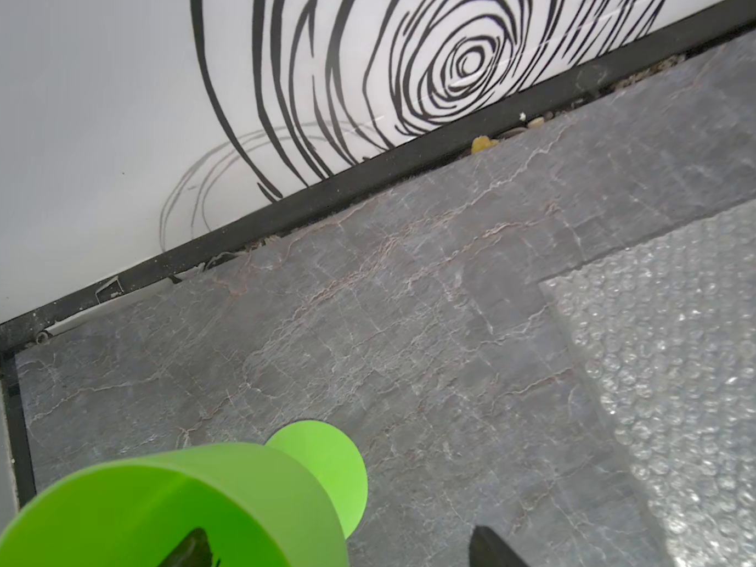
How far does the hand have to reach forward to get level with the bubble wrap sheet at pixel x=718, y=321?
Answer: 5.2 in.
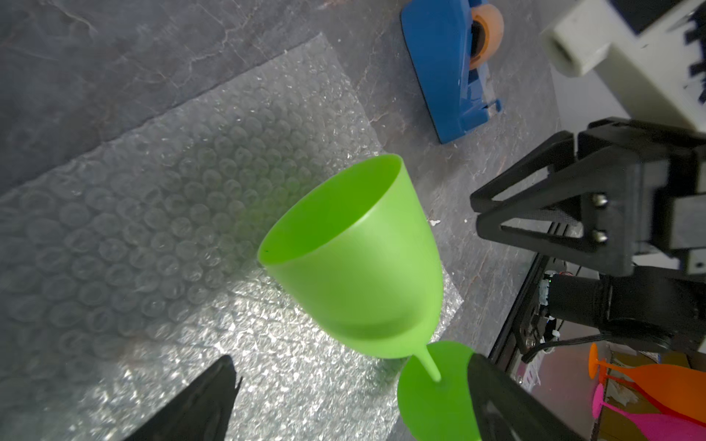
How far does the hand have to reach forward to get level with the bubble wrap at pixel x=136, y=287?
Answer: 1.1 in.
